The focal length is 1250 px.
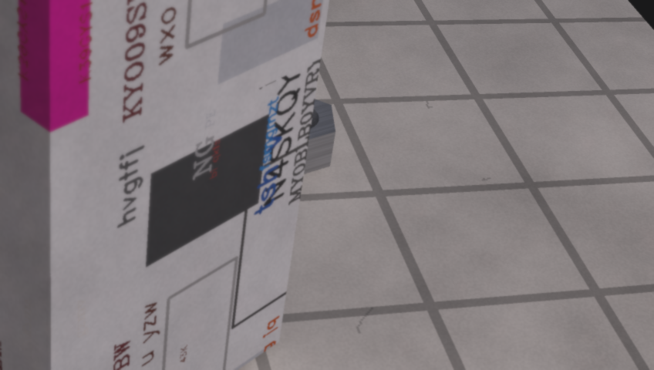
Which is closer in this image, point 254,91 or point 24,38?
point 24,38

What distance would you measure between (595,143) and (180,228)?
7.96 inches

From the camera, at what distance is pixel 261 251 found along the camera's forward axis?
0.297m

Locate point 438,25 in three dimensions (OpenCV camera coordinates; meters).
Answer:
(0.043, -0.061, 0.476)

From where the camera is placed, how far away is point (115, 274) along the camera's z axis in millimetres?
255

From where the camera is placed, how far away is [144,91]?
0.767 feet

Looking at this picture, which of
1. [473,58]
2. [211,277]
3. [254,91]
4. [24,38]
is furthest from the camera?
[473,58]

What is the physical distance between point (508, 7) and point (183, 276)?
0.260 m

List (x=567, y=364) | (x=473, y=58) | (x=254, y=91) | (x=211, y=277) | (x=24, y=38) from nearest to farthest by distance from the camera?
(x=24, y=38)
(x=254, y=91)
(x=211, y=277)
(x=567, y=364)
(x=473, y=58)

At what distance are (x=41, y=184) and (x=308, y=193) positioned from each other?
0.160 metres

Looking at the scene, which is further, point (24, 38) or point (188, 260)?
point (188, 260)

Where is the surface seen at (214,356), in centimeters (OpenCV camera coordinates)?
(-2.8, 4.2, 30.4)

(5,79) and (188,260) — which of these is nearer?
(5,79)

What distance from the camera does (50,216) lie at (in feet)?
0.756

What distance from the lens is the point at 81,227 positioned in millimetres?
239

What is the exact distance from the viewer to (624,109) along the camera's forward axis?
445 millimetres

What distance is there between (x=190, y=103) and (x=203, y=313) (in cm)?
6.3

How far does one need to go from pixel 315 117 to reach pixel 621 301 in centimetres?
11.0

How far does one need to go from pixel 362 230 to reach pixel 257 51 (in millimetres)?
124

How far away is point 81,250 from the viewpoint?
24.3 cm

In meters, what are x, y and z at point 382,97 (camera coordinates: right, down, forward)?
(0.019, -0.030, 0.431)

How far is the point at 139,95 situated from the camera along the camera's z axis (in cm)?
23.3

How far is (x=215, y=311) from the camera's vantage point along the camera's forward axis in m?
0.294
